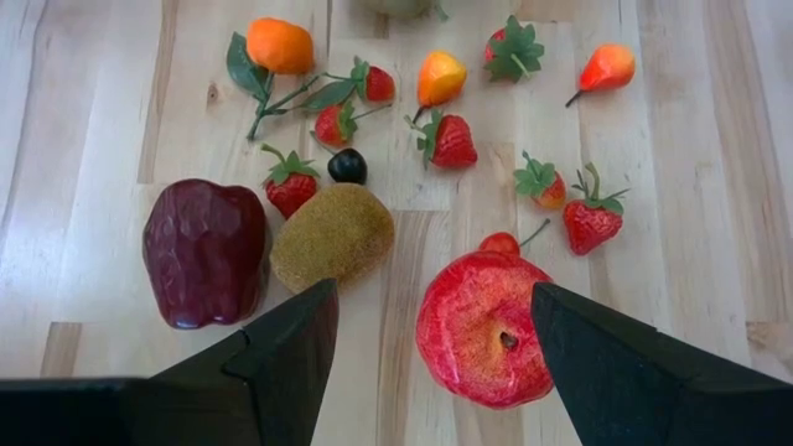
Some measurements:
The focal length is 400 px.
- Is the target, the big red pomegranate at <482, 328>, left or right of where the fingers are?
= right
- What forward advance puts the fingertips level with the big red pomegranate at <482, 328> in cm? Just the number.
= 6.0
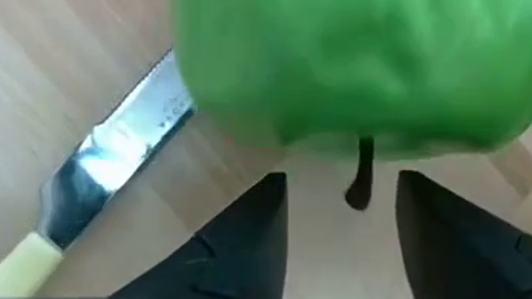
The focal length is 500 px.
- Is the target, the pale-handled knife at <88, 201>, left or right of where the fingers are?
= left
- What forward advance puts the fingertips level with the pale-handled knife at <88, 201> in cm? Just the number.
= 1.6
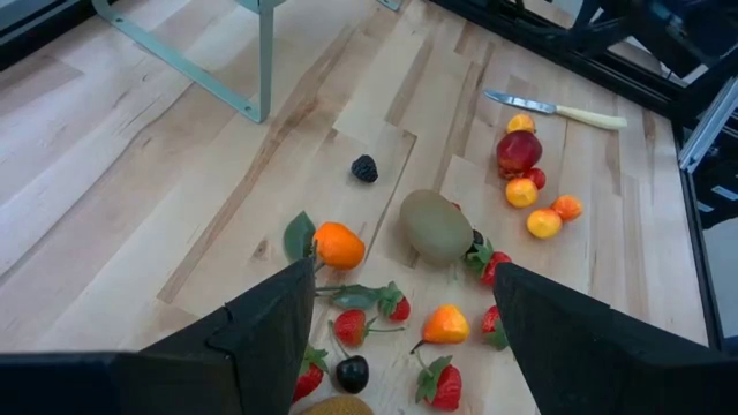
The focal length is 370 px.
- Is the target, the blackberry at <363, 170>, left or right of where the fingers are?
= left
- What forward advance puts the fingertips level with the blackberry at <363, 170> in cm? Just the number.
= 25.2
